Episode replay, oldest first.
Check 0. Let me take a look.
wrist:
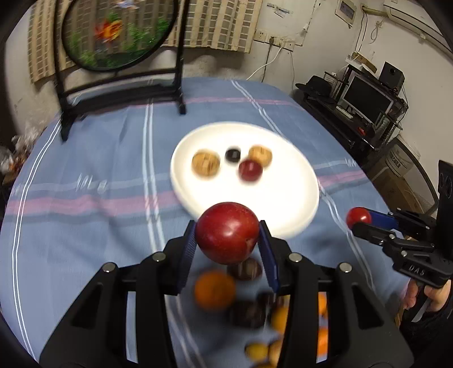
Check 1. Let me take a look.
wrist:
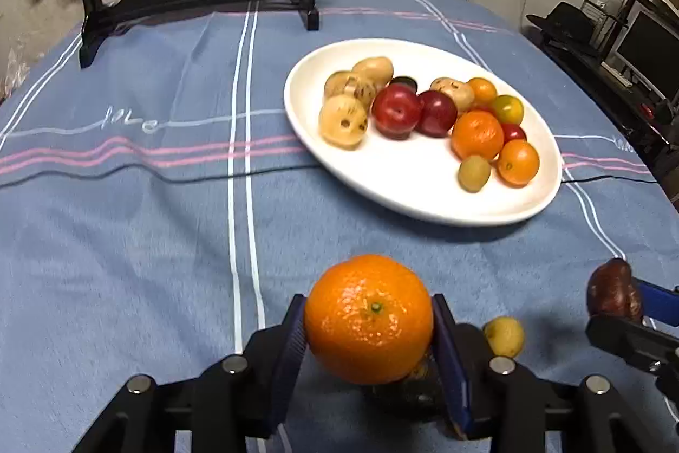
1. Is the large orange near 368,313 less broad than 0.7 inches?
no
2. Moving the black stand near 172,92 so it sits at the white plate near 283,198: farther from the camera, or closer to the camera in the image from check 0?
closer
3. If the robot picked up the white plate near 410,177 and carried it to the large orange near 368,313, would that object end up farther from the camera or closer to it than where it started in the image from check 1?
closer
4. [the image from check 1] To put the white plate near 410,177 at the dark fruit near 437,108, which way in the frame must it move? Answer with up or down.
up
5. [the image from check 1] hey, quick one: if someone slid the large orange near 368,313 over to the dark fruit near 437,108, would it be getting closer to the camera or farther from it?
farther
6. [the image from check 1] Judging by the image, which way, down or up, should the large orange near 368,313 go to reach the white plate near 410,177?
up
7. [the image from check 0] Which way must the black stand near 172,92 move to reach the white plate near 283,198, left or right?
right
